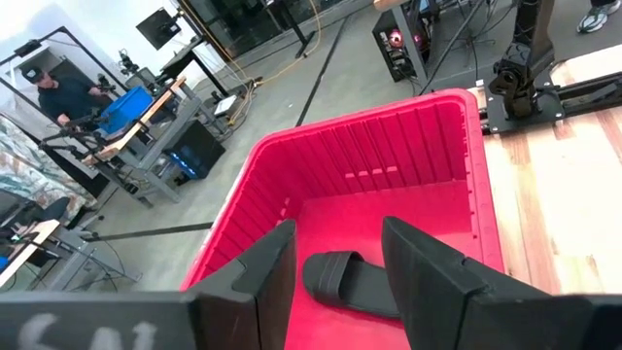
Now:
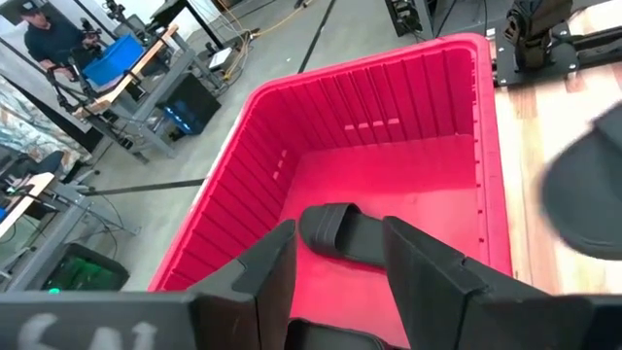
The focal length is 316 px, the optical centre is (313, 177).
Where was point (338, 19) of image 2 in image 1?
[337, 68]
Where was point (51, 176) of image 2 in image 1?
[57, 223]
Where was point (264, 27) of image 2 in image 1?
[267, 76]
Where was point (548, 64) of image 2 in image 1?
[536, 113]
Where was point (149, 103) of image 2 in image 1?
[156, 149]
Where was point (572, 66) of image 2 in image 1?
[558, 115]
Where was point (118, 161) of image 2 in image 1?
[122, 206]
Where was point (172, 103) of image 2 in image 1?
[178, 149]
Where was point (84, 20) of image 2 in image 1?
[100, 76]
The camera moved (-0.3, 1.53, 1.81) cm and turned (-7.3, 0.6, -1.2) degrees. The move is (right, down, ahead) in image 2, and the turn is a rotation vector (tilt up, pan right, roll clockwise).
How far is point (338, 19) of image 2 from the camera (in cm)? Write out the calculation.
Match in image 1: (337, 68)
Lens distortion: small
Without the rotation = (337, 68) rotated by (7.3, -0.6, 1.2) degrees = (338, 21)
Shift in y = 21 - 19 = 2 px, too small to triangulate
Depth: about 341.1 cm
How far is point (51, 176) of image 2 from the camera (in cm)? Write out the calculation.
Match in image 1: (57, 223)
Lens distortion: small
Without the rotation = (57, 223) rotated by (7.3, -0.6, 1.2) degrees = (53, 177)
Shift in x = 53 - 51 = 2 px, too small to triangulate
Depth: about 220.7 cm
